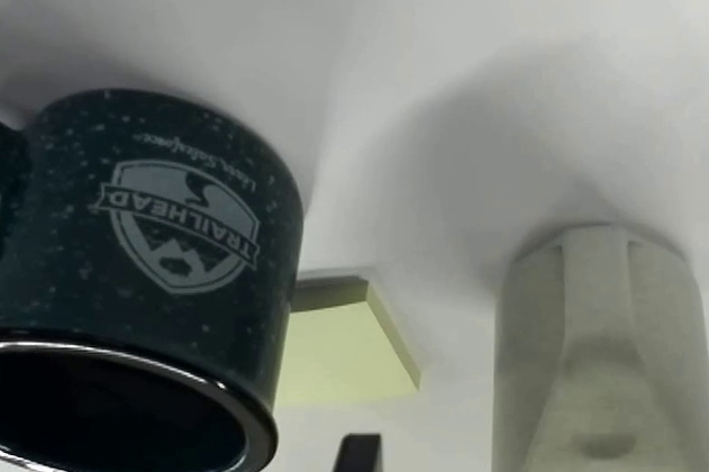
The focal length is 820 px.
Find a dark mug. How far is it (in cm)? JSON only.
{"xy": [96, 333], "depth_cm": 20.3}
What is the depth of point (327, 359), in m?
0.363
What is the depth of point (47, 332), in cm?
20.1
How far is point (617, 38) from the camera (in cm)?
22.5
